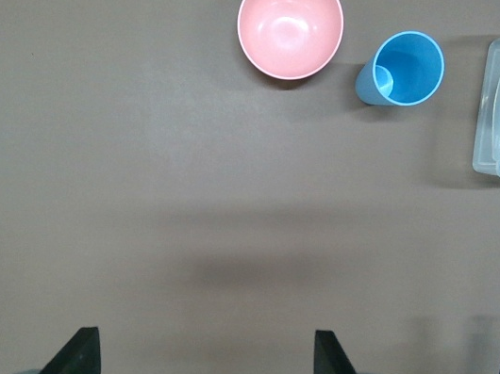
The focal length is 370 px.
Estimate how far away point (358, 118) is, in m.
0.53
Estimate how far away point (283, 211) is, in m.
0.55
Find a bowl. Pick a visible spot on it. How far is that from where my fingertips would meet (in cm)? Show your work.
Where the fingertips would meet: pixel (210, 337), depth ≈ 16.4 cm
Bowl: pixel (290, 15), depth ≈ 49.2 cm
Ahead = object depth - fingertip depth = 49.2 - 16.4 = 32.8 cm
Right of the fingertips ≈ 8.6 cm
Down from the fingertips ≈ -31.7 cm
Straight-line distance = sqrt(ahead^2 + right^2 + down^2) = sqrt(32.8^2 + 8.6^2 + (-31.7)^2) = 46.4 cm
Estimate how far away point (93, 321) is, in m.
0.58
